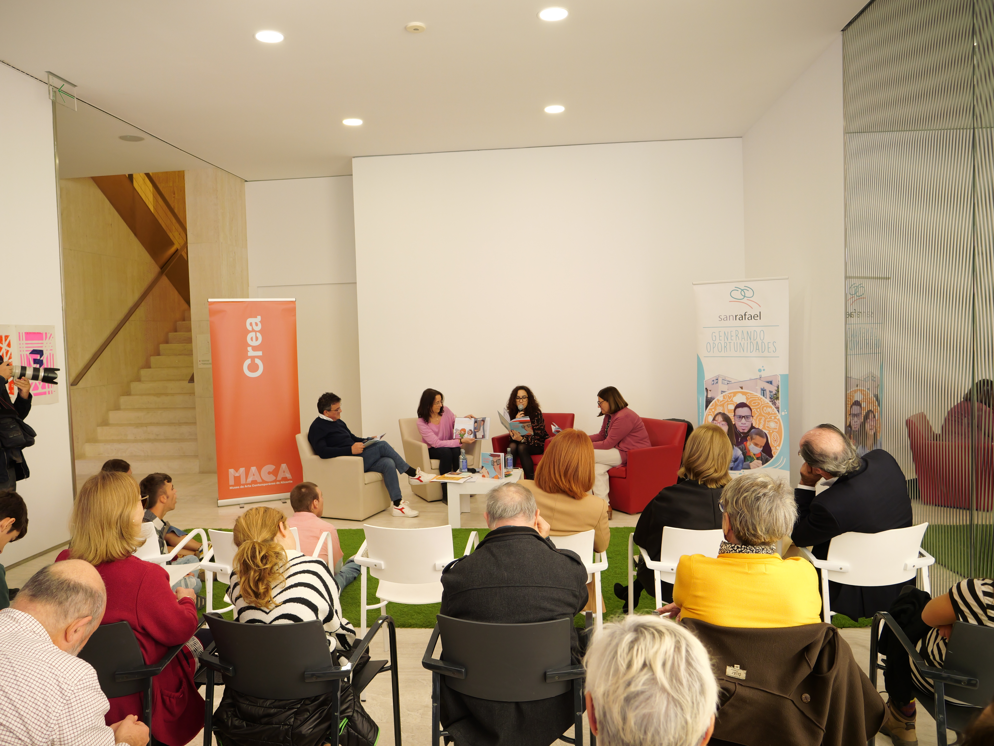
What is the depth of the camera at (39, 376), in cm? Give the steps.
Opposite edges: (12, 371), (57, 376)
Real span ≈ 30.3 cm
Apparent span = √((57 - 12)² + (376 - 371)²) = 45 px
Focal length ≈ 690 px
Depth = focal length · real span / apparent span = 690 · 30.3 / 45 = 464.6 cm
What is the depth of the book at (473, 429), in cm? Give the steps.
Opposite edges: (453, 428), (489, 428)
Real span ≈ 35.5 cm
Apparent span = 489 - 453 = 36 px
Depth = focal length · real span / apparent span = 690 · 35.5 / 36 = 680.4 cm
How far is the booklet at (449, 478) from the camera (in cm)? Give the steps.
Opposite edges: (430, 479), (473, 477)
Real span ≈ 37.6 cm
Apparent span = √((473 - 430)² + (479 - 477)²) = 43 px
Depth = focal length · real span / apparent span = 690 · 37.6 / 43 = 603.3 cm
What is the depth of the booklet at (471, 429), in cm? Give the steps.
Opposite edges: (453, 428), (489, 428)
Real span ≈ 35.6 cm
Apparent span = 489 - 453 = 36 px
Depth = focal length · real span / apparent span = 690 · 35.6 / 36 = 682.3 cm
